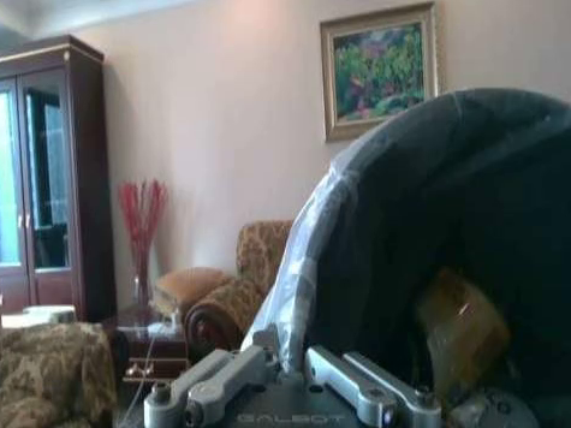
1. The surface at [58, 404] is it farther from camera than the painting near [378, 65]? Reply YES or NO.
NO
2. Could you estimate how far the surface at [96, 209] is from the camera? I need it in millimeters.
approx. 2967 millimeters
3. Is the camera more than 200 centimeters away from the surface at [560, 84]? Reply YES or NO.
YES
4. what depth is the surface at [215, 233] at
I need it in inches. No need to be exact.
approx. 119 inches
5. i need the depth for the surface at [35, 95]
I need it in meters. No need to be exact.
approx. 2.81 meters
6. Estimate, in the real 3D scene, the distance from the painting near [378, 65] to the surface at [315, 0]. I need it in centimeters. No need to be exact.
approx. 59 centimeters
